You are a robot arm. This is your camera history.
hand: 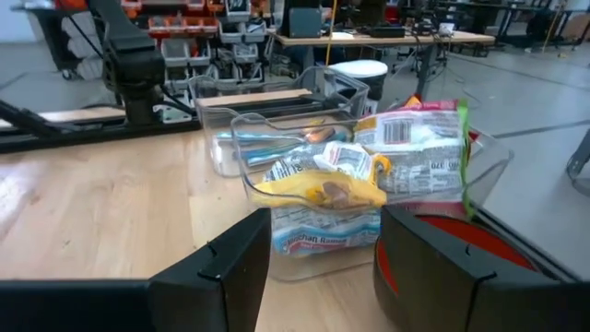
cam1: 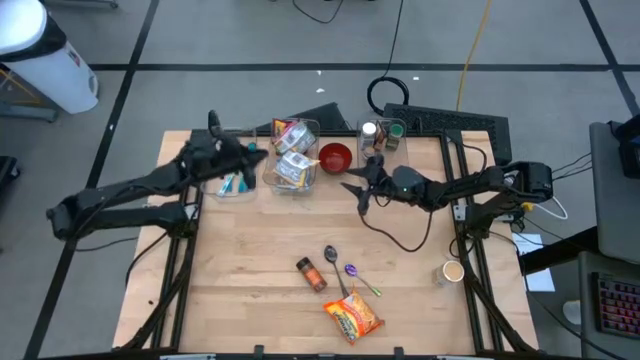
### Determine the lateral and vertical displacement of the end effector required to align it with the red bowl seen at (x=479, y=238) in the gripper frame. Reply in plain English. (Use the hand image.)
14 cm to the right and 8 cm down in the gripper's own frame.

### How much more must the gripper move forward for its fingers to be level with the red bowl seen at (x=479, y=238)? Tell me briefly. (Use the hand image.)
About 11 cm along the axis.

